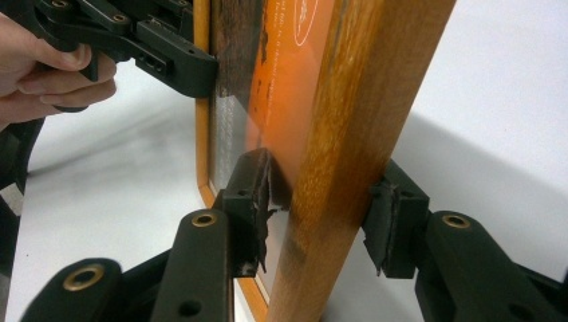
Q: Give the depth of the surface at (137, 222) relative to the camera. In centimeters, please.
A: Around 22 cm.
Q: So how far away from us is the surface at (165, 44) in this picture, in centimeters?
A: Approximately 13 cm.
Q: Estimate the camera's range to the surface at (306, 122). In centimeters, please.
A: The depth is 7 cm.
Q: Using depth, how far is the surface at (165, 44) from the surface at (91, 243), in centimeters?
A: 16 cm or so.
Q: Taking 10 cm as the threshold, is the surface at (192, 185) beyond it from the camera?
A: Yes
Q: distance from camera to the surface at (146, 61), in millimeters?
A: It's 138 mm away.
